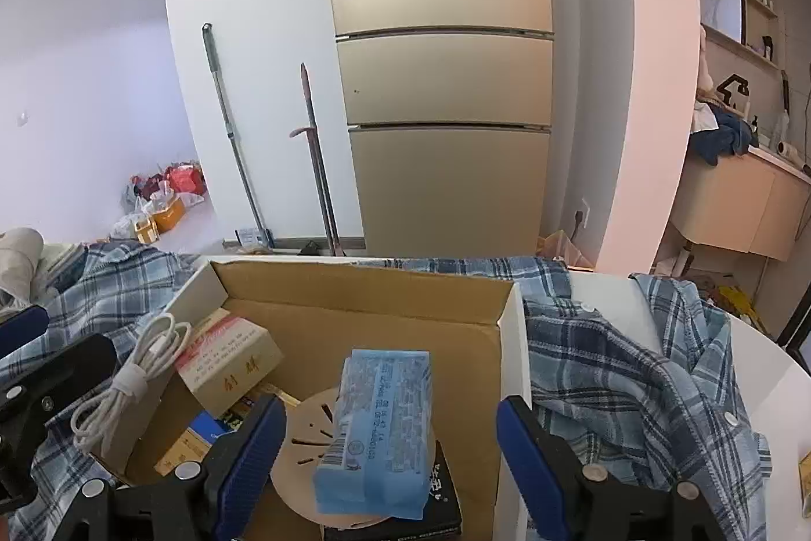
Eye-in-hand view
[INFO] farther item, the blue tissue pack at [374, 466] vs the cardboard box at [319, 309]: cardboard box
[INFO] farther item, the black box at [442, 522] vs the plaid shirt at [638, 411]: plaid shirt
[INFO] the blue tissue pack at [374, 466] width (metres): 0.036
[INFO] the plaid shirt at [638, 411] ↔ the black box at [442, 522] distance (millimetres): 127
